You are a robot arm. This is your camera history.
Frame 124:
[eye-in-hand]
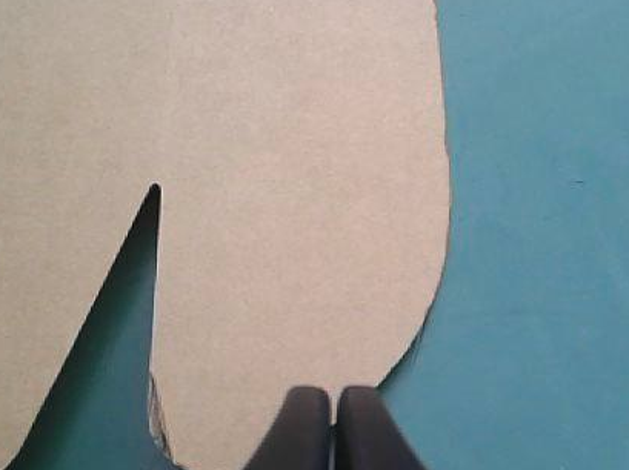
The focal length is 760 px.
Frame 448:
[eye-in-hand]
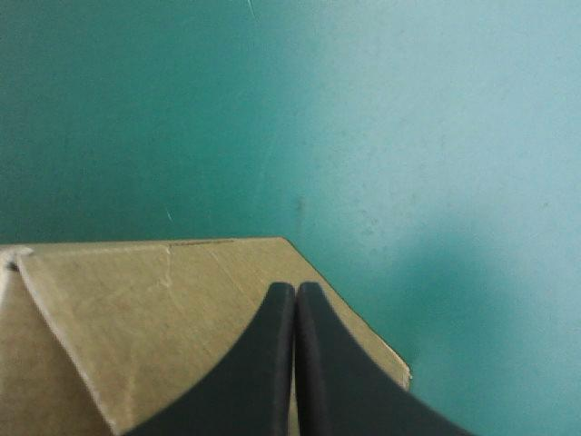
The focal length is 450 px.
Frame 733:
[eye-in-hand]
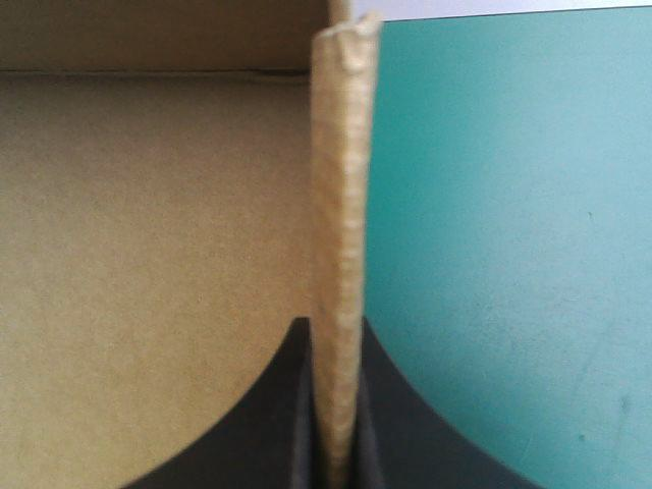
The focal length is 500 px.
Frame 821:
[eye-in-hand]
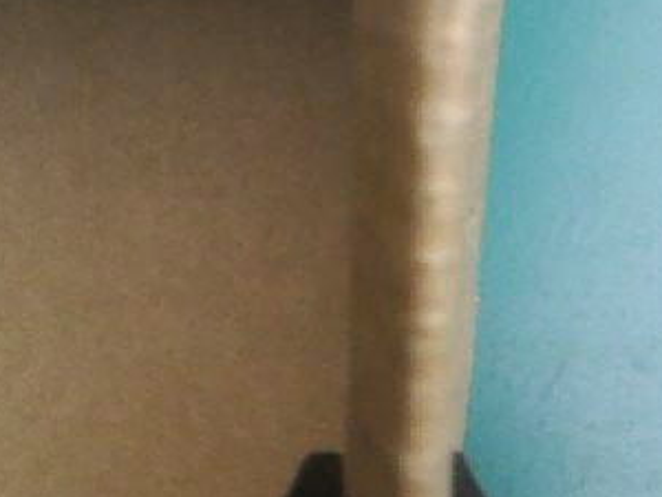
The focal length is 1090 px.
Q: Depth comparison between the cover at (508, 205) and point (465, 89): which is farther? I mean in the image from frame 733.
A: That would be point (465, 89).
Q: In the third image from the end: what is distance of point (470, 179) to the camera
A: About 24.7 cm from the camera.
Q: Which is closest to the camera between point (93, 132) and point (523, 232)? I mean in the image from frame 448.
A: Point (523, 232) sits closer.
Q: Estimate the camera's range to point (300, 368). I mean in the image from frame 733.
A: It's 9.2 cm away.
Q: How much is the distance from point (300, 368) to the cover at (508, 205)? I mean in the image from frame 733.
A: Approximately 39.4 cm.
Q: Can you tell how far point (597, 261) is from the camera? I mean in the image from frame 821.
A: I'd say 35.9 cm.
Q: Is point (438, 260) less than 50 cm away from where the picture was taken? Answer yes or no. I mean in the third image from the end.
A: yes
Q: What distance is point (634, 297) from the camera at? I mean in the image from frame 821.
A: Maybe 35.3 cm.
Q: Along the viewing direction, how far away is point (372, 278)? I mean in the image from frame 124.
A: About 24.7 cm.
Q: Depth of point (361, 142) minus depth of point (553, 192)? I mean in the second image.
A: by 3.5 cm
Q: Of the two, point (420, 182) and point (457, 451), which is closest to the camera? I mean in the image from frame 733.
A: Point (457, 451).
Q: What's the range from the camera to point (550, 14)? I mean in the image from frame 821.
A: Point (550, 14) sits about 39.6 cm away.
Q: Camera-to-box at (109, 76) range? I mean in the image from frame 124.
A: It's roughly 28.4 cm from the lens.
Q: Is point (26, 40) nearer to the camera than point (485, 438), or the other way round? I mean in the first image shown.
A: It looks like point (485, 438) is nearer.
